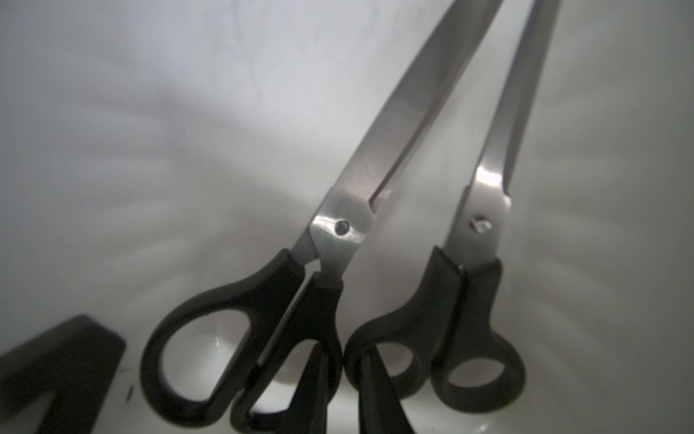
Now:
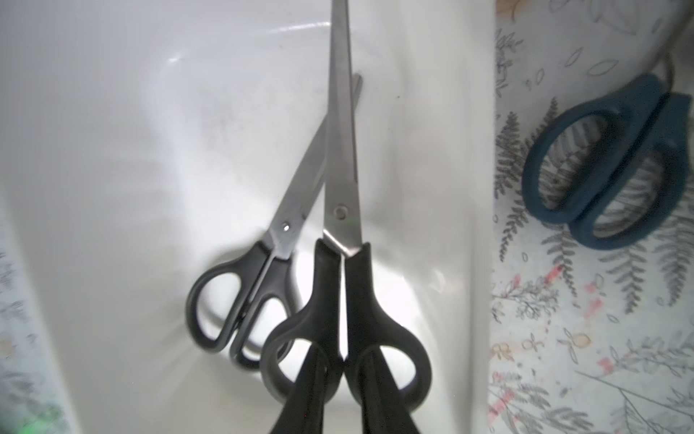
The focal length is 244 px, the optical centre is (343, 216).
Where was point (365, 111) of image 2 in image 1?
hidden
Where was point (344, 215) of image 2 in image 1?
moved
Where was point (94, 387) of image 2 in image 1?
out of view
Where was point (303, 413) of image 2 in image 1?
on the gripper
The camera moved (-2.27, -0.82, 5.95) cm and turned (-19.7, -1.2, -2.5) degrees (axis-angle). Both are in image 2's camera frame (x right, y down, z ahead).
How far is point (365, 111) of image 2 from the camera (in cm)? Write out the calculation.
Match in image 1: hidden, so can't triangulate
Depth by eye: about 12.8 cm
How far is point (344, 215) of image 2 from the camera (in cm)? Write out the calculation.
Match in image 1: it moved, so can't triangulate
Depth by eye: about 8.9 cm
